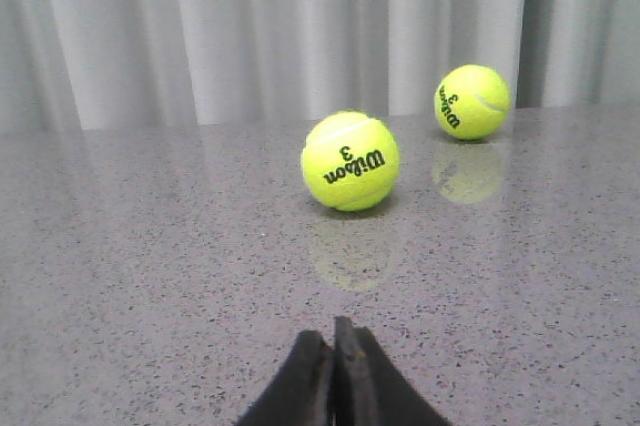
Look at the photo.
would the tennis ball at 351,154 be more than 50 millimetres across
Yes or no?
yes
